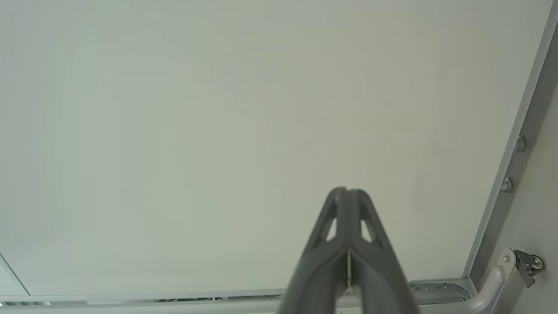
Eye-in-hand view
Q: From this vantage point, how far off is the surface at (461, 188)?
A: 0.698 m
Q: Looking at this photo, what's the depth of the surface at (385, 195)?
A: 0.719 m
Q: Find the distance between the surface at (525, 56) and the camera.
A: 0.545 m
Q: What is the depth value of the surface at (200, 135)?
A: 0.667 m
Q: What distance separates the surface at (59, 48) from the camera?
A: 0.598 m
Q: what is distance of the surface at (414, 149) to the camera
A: 0.658 m
